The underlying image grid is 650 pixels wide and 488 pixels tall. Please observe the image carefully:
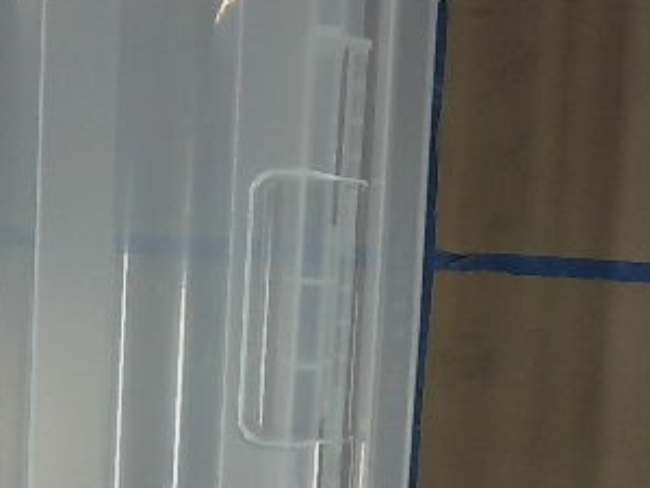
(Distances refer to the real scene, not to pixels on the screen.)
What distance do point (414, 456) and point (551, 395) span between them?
0.241 ft

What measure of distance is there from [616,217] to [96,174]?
0.248m

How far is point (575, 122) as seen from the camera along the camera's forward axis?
489 millimetres

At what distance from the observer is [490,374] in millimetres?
491

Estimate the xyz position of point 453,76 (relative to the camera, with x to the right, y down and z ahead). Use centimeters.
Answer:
(6.1, -7.9, 48.8)

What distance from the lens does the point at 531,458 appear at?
492mm

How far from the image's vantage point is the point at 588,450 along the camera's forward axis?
49.2 cm

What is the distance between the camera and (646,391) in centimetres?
49.2

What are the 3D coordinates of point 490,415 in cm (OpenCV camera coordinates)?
(8.2, 8.4, 49.2)

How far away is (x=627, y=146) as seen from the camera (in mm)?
490

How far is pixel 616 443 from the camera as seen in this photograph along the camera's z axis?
19.39 inches

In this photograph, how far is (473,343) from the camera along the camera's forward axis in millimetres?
491

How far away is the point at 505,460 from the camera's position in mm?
492

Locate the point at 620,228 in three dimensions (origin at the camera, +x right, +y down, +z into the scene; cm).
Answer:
(14.3, -0.7, 49.0)

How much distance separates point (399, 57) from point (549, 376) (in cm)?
22.2
